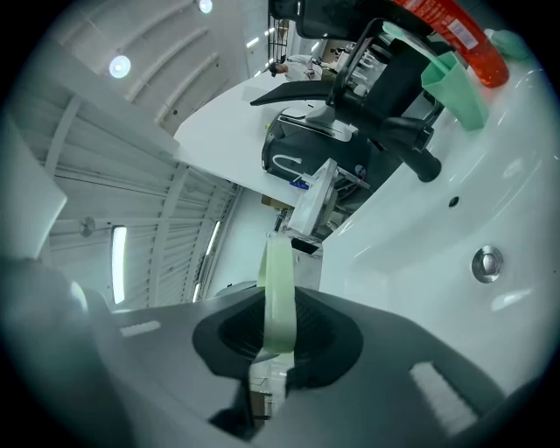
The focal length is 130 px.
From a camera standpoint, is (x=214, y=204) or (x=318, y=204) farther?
(x=214, y=204)

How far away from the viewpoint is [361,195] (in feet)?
3.489

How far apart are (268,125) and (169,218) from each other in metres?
2.205

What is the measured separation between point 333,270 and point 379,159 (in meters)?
1.169

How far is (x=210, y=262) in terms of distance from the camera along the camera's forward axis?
4569 mm

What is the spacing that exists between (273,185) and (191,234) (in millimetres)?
2957

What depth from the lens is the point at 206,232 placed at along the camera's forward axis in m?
3.892

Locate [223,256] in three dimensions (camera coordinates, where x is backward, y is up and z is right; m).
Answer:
(-4.860, -1.408, -2.311)

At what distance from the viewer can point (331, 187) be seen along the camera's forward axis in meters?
0.719

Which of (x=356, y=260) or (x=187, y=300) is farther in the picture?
(x=187, y=300)

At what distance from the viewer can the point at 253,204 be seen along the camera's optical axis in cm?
493.8

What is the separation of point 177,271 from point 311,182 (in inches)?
157.71

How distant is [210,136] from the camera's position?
2119mm

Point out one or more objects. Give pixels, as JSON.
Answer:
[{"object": "black faucet", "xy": [388, 95]}, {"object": "red bottle", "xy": [454, 34]}]

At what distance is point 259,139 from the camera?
88.31 inches

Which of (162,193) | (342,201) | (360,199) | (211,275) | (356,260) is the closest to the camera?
(356,260)

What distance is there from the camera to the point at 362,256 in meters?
0.239

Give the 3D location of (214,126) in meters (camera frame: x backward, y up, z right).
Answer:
(-2.142, 1.908, -1.351)
